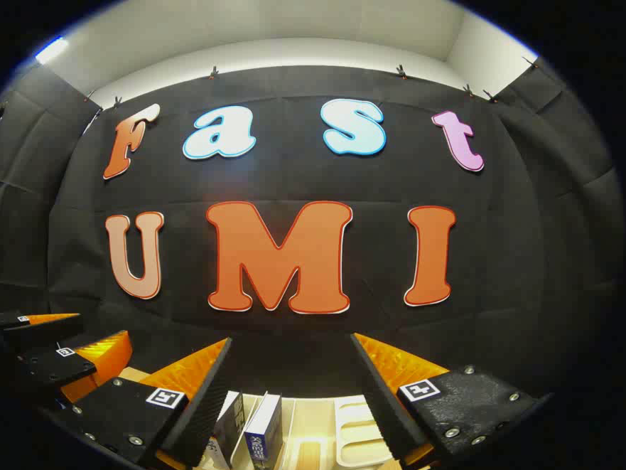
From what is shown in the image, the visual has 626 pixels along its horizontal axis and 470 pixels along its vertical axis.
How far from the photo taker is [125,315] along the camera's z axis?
508 mm

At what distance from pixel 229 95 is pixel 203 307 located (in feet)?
2.464

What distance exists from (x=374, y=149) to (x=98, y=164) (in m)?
0.985

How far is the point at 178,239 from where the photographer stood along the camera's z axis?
20.71 inches

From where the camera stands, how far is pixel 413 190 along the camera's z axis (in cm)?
55.1

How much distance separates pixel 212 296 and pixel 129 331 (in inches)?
15.28

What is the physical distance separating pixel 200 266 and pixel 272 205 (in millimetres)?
256

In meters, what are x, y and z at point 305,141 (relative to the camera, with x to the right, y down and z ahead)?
(-0.014, -0.282, 0.558)

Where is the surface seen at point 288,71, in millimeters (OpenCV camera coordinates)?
(-59, -664, 608)

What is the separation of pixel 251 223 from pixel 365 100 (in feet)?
1.847

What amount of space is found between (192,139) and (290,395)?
3.085 feet

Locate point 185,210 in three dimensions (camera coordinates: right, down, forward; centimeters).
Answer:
(-33.6, -7.5, 53.1)

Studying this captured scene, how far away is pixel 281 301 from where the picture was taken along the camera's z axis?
51.4 cm

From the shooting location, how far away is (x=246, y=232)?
0.519 m

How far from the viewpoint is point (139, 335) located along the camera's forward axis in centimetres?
50.5

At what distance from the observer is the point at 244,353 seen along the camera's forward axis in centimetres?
52.0

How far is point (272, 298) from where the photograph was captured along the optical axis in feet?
1.677

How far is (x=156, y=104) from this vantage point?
21.83 inches
